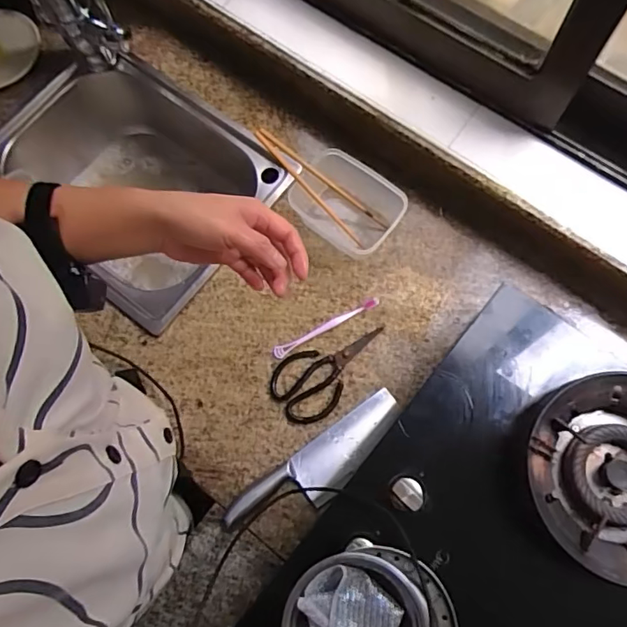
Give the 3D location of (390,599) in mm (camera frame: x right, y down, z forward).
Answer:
(82, 304, 529)

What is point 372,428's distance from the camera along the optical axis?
2.325 ft

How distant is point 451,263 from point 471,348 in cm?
16.6

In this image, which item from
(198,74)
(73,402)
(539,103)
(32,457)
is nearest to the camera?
(32,457)

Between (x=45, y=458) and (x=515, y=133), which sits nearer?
(x=45, y=458)

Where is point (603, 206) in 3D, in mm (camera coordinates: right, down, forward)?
(424, -157, 735)

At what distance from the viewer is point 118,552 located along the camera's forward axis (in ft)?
1.069

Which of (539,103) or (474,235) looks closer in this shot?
(539,103)

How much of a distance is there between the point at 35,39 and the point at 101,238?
732 millimetres

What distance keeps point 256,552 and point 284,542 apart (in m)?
0.039

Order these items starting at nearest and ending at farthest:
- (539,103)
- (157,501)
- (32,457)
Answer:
(32,457)
(157,501)
(539,103)

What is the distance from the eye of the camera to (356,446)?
0.704 meters

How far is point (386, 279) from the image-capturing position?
775 mm

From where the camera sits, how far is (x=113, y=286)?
31.29 inches

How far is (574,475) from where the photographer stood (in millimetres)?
584

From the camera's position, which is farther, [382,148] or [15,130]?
[15,130]

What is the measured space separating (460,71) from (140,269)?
0.662m

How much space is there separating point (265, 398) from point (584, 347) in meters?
0.439

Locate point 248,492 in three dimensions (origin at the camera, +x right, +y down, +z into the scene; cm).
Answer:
(-8.9, 24.5, 68.7)

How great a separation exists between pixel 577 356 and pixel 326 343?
13.38 inches

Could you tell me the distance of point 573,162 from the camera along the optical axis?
728 millimetres

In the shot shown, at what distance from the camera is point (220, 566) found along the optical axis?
66.8cm

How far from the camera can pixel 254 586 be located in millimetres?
658
